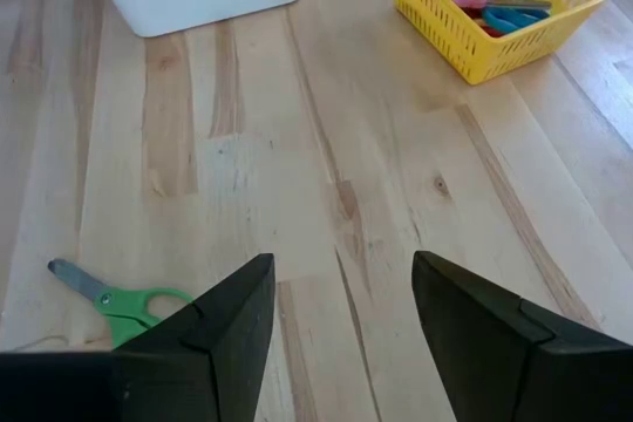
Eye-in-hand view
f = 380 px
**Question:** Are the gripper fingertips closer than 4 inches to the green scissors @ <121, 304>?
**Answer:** Nope.

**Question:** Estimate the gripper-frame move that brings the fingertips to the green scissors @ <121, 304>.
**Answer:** 5.2 inches left, 3.3 inches down, 4.2 inches forward.

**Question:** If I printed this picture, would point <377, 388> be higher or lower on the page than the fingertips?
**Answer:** Lower.

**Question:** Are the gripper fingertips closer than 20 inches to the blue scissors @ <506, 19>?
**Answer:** Yep.

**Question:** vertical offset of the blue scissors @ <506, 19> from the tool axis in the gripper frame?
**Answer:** 3.7 inches up.

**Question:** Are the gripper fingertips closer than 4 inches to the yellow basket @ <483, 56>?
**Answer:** Nope.

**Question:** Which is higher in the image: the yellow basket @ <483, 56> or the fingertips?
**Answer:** The yellow basket @ <483, 56>.

